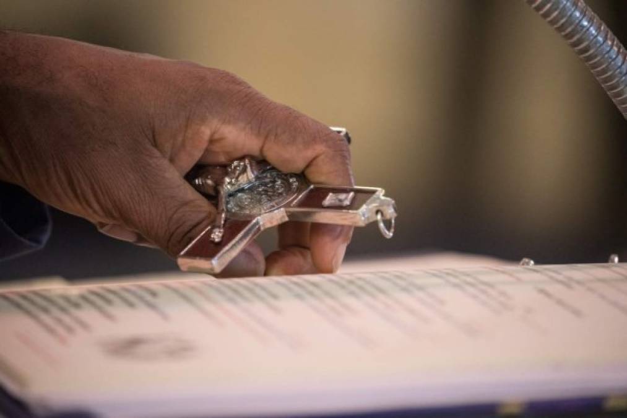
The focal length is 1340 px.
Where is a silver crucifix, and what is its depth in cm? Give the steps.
Location: (273, 207)
Opposite edges: (179, 254), (391, 199)
Apparent span = √((391 - 179)² + (254 - 199)²) = 219 px
Actual span ≈ 8.5 cm
Distance from the camera = focal length · actual span / apparent span = 1340 · 8.5 / 219 = 52.0 cm
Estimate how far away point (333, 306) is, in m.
0.411
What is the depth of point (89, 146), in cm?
54.0
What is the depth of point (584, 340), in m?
0.394
